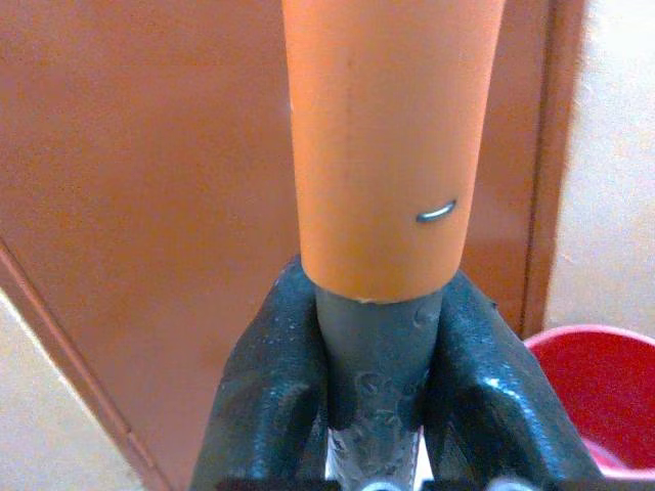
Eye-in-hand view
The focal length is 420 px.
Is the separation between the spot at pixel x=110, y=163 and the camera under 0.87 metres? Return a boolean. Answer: true
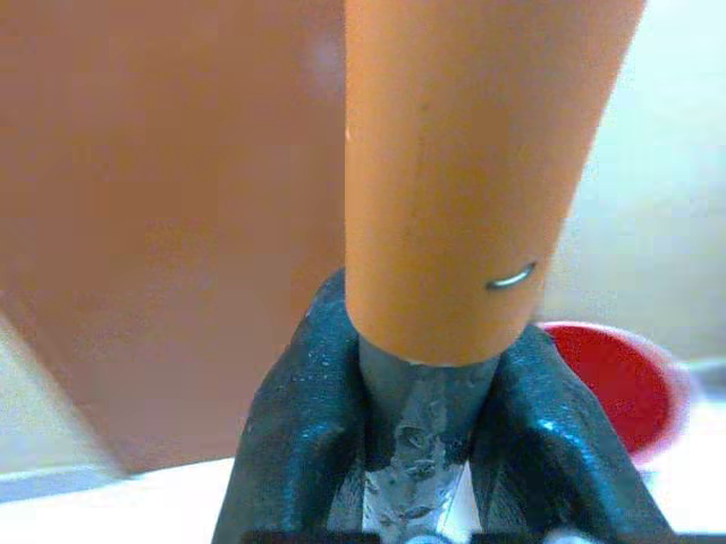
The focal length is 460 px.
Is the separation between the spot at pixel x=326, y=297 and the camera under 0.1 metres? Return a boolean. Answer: true
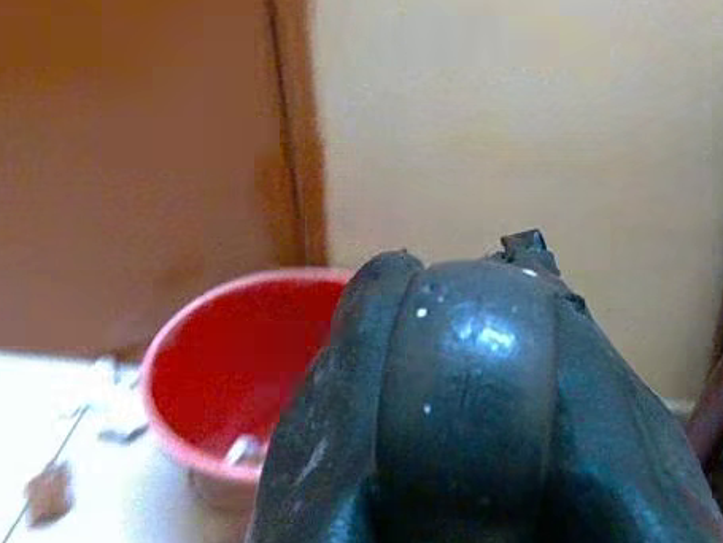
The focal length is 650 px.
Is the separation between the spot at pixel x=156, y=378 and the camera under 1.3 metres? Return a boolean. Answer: true
